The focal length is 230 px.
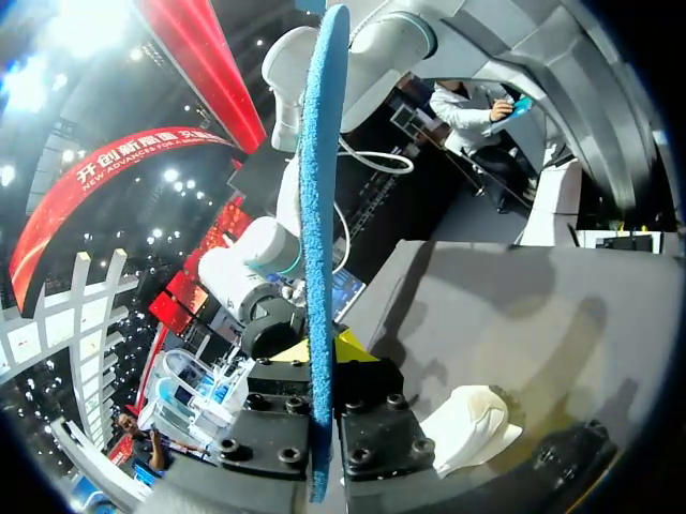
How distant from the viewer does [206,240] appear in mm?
5372

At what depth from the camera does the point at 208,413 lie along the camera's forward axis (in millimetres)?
3427

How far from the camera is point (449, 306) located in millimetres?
441

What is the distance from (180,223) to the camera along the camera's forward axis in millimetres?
4996

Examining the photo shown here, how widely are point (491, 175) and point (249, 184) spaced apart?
215.2 cm

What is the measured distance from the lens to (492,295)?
1.127ft

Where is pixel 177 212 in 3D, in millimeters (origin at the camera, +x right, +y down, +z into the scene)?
(-3986, -1106, 4647)

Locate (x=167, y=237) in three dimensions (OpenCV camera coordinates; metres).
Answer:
(-4.449, -0.509, 4.816)

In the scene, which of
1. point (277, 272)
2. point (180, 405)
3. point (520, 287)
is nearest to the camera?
point (520, 287)

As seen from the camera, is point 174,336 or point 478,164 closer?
point 478,164

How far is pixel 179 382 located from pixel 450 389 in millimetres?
5701

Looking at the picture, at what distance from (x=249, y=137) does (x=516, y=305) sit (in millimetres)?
5417

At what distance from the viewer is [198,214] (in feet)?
17.135

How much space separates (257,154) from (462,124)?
6.262ft

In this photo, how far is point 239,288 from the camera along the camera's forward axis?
0.357 metres

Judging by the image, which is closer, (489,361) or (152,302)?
(489,361)

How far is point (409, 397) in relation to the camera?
1.173 ft

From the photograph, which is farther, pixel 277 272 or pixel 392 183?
pixel 392 183

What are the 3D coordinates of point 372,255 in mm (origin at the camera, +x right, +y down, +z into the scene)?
(388, -10, 2365)

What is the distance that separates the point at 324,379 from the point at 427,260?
26.29 inches

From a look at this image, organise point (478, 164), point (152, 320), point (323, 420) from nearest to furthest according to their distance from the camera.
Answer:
point (323, 420) < point (478, 164) < point (152, 320)

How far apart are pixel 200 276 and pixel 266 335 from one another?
250 millimetres

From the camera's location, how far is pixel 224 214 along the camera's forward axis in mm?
5397
